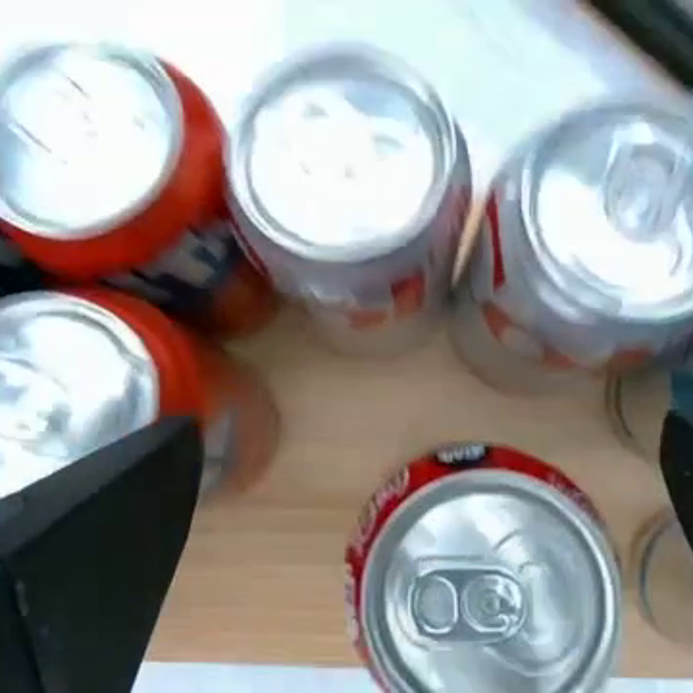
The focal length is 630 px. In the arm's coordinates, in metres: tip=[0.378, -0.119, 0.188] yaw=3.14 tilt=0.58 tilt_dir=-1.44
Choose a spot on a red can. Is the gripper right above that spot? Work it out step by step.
Red can: at (476, 574)
Spot straight below the gripper: (432, 457)
Gap right in the picture ≈ 0.009 m
Gap up in the picture ≈ -0.026 m
Picture right, in the arm's axes = (cos(yaw), sin(yaw)) = (cos(3.14), sin(3.14)) = (-1.000, 0.002)
Picture up, in the arm's axes = (-sin(yaw), cos(yaw)) = (-0.002, -1.000)
Move = gap right · picture right + gap up · picture up = 0.009 · (-1.000, 0.002) + (-0.026) · (-0.002, -1.000) = (-0.009, 0.026) m
Goal = tip + move = (0.378, -0.119) + (-0.009, 0.026) = (0.369, -0.093) m
Distance to move = √((-0.009)² + 0.026²) = 0.028 m
Lined up (within 0.02 m)? 0.028 ≥ 0.02, so no
